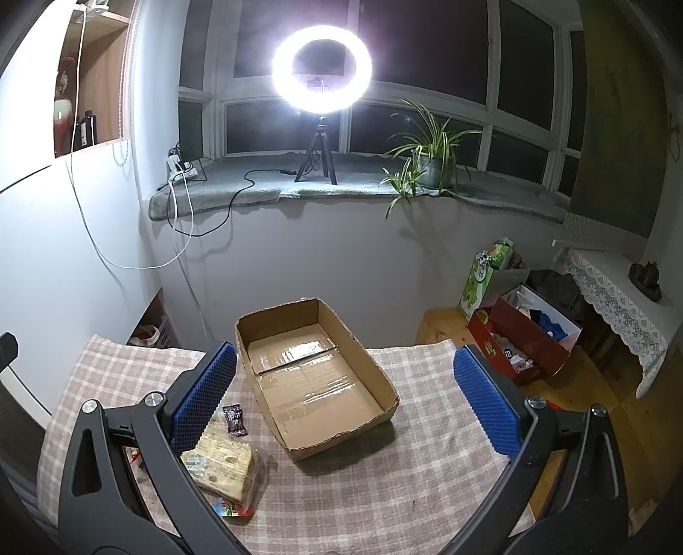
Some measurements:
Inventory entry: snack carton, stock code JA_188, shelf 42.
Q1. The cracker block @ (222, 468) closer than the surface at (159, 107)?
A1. yep

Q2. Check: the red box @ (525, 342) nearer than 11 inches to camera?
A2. nope

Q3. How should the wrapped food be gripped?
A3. Gently, without squashing it.

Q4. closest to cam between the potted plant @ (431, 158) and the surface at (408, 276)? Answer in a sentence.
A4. Depth-wise, of the potted plant @ (431, 158) and the surface at (408, 276), the nearer is the potted plant @ (431, 158).

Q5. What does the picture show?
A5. Two gripper jaws with blue pads reach over a checked cloth holding an open cardboard box and packaged snacks, with a lit ring light and a plant on the windowsill behind.

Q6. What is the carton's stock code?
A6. The stock code is JA_188.

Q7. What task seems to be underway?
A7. The gripper seems to be packing snacks into a container.

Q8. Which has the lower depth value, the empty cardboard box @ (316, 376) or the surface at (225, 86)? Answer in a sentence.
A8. Out of the empty cardboard box @ (316, 376) and the surface at (225, 86), closest to the camera is the empty cardboard box @ (316, 376).

